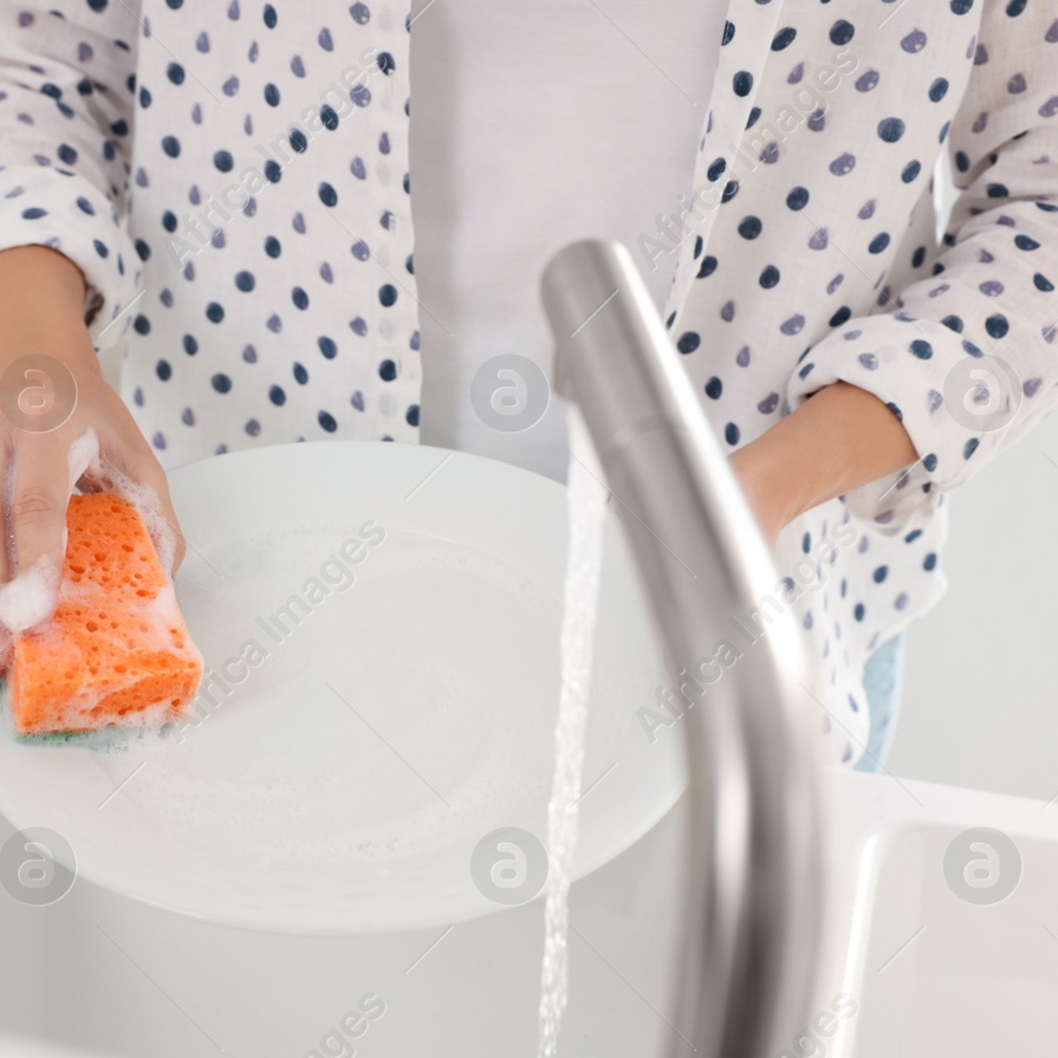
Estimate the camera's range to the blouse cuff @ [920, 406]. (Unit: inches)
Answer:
36.4
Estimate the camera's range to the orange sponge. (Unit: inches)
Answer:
32.5
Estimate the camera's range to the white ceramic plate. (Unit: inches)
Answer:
34.0
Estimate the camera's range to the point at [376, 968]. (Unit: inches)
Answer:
36.6
